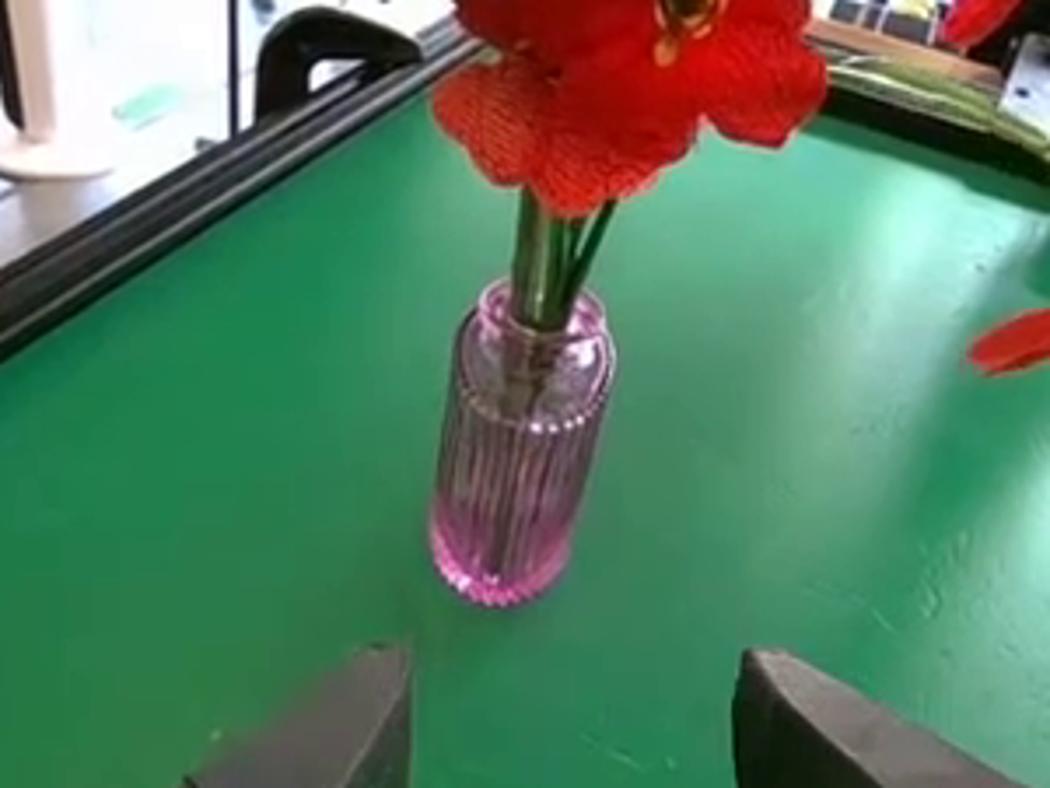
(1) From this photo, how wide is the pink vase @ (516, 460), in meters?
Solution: 0.042 m
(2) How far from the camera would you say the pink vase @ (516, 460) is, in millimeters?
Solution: 298 mm
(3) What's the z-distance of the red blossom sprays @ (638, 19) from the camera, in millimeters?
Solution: 121 mm
